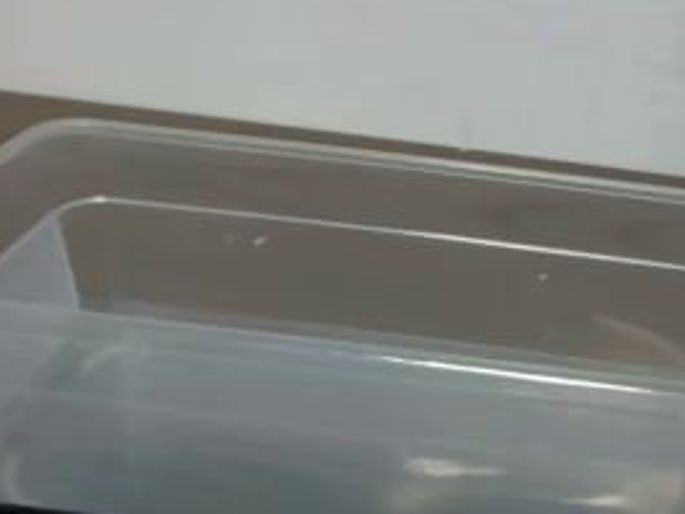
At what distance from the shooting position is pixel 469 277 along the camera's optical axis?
0.358 metres

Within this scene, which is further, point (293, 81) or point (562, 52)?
point (293, 81)

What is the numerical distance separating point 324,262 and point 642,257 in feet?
0.443

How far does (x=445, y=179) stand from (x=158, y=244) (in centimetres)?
12.9

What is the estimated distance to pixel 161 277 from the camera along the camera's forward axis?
1.284ft

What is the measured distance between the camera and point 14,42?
66.4 cm

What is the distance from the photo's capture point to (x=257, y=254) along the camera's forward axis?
375 mm

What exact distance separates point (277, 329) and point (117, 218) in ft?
0.277

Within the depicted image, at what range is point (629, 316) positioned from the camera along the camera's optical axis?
13.70 inches

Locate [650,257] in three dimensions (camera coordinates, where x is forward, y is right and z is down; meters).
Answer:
(0.330, 0.126, 0.000)

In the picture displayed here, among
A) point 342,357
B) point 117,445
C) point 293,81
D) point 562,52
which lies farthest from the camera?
point 293,81

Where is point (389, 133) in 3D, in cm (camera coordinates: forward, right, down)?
(61.8, 3.6, -9.0)

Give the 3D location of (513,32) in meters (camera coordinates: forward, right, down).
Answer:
(0.560, 0.116, -0.152)

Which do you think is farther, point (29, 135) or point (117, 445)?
point (29, 135)

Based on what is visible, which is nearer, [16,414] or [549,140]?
[16,414]

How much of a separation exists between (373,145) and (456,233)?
276mm

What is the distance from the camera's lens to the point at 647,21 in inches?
20.96

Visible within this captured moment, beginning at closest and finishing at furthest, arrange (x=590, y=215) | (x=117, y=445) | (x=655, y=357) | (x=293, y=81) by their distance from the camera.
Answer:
(x=117, y=445), (x=590, y=215), (x=655, y=357), (x=293, y=81)

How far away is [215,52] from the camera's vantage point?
24.59 inches

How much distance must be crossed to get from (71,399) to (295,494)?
76 millimetres

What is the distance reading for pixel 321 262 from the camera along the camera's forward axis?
1.215 feet

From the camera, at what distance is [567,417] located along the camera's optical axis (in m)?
0.231

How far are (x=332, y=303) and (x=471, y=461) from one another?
5.59 inches
